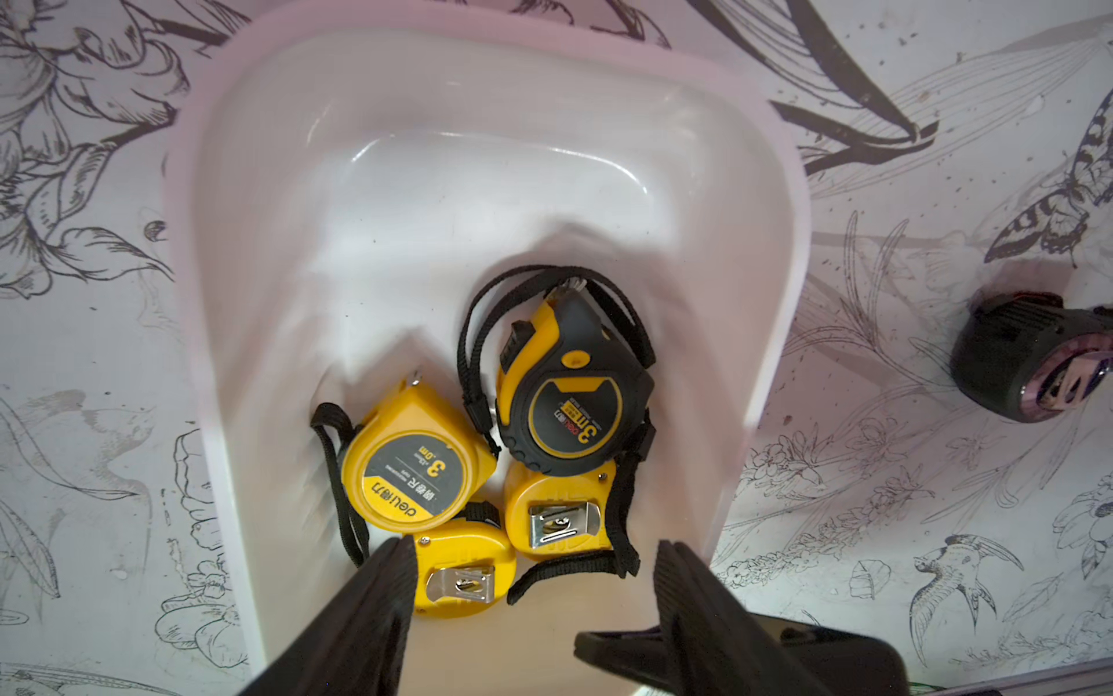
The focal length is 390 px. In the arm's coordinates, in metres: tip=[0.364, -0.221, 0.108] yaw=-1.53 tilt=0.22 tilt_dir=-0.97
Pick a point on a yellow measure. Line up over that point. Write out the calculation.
Yellow measure: at (419, 462)
Spot straight below the gripper: (514, 428)
Error right in the picture ≈ -0.039 m
Error up in the picture ≈ -0.017 m
Picture right, in the arm's axes = (cos(yaw), sin(yaw)) = (cos(-1.53), sin(-1.53)) = (0.041, -0.999)
Picture up, in the arm's axes = (-sin(yaw), cos(yaw)) = (0.999, 0.041)
Move = error right × picture right + error up × picture up = -0.039 × (0.041, -0.999) + (-0.017) × (0.999, 0.041) = (-0.019, 0.038) m
Target = tip + move = (0.364, -0.221) + (-0.019, 0.038) = (0.345, -0.183) m
Distance to move = √((-0.019)² + 0.038²) = 0.042 m
Lined up before the move (within 0.02 m)? 0.042 ≥ 0.02, so no
